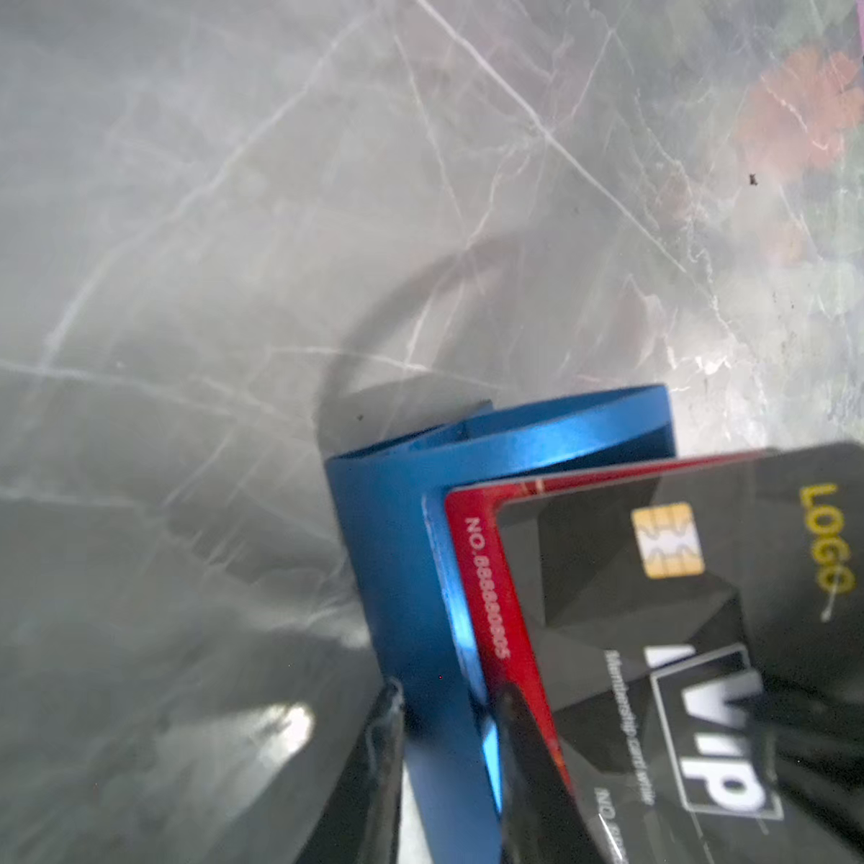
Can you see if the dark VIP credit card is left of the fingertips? no
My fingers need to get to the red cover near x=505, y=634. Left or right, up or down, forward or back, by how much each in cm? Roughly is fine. Approximately 1 cm right, 2 cm up and 0 cm back.
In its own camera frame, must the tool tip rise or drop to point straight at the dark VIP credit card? I'd say up.
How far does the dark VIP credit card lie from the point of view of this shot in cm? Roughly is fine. The dark VIP credit card sits about 7 cm away.
